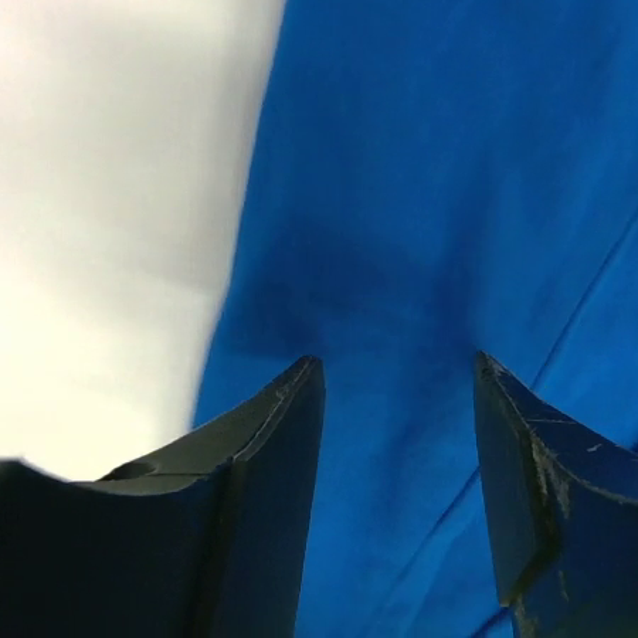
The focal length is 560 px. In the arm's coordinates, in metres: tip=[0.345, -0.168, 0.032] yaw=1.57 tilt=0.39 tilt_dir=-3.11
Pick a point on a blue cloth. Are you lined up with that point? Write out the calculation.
Blue cloth: pixel (563, 166)
Where the gripper would land: (397, 346)
Offset right in the picture ≈ 0.041 m
Offset up in the picture ≈ 0.052 m
Picture right, in the arm's axes = (cos(yaw), sin(yaw)) = (cos(1.57), sin(1.57)) = (0.001, 1.000)
Picture up, in the arm's axes = (-sin(yaw), cos(yaw)) = (-1.000, 0.001)
Move = offset right × picture right + offset up × picture up = 0.041 × (0.001, 1.000) + 0.052 × (-1.000, 0.001) = (-0.052, 0.041) m
Target = tip + move = (0.345, -0.168) + (-0.052, 0.041) = (0.293, -0.127) m
Length of the move = √((-0.052)² + 0.041²) = 0.066 m
Lined up (within 0.02 m)? 0.066 ≥ 0.02, so no
